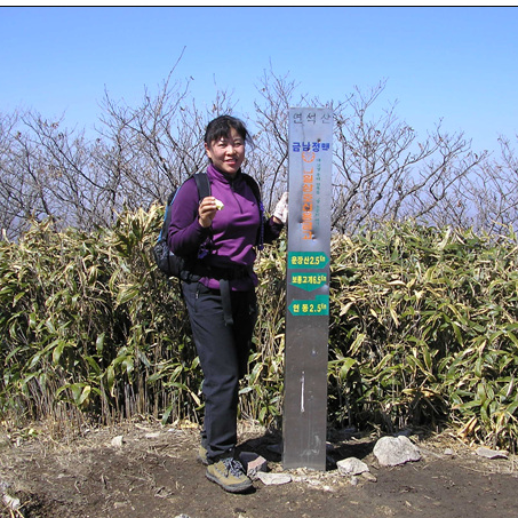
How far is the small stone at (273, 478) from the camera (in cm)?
350.4
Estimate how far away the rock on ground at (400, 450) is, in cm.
381.6
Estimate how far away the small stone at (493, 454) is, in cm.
385.8
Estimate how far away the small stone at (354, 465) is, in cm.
364.6
